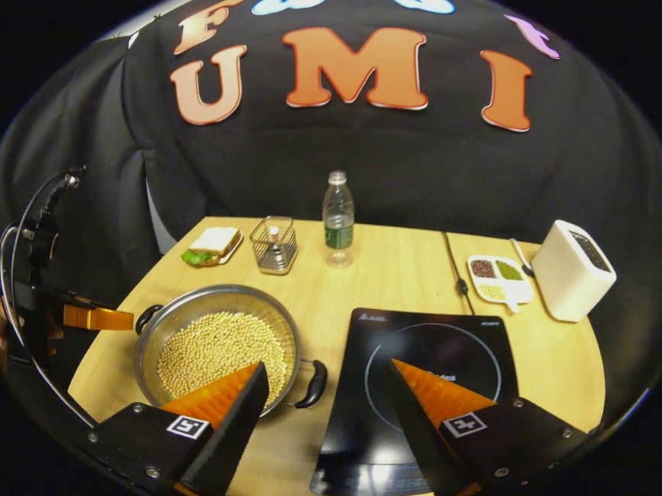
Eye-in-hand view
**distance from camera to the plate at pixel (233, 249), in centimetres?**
57.7 cm.

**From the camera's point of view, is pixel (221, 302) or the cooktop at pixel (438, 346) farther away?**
Pixel (221, 302).

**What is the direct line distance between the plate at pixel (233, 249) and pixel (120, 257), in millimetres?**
689 mm.

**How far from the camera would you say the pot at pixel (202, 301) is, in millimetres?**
376 mm.

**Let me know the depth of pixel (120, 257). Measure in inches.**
29.7 in.

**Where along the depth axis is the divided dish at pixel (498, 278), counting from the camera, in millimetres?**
444 mm.

